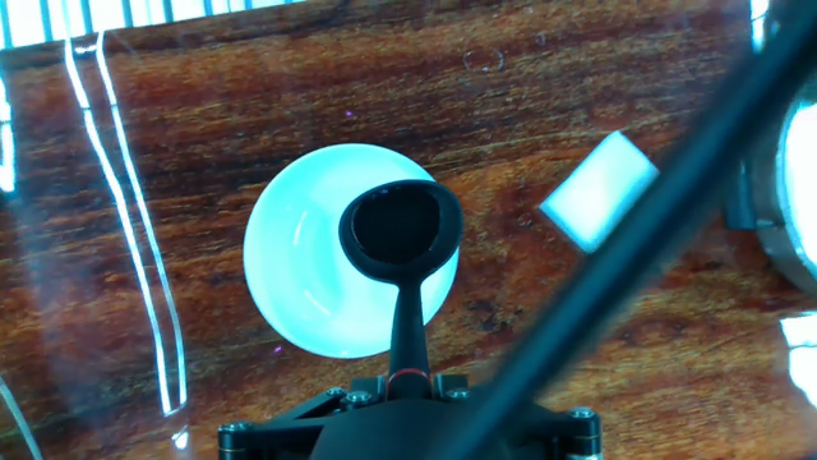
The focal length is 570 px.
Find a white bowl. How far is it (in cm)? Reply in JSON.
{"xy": [324, 306], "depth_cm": 55.5}
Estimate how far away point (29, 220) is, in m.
0.563
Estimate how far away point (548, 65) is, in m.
0.596
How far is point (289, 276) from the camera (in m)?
0.537
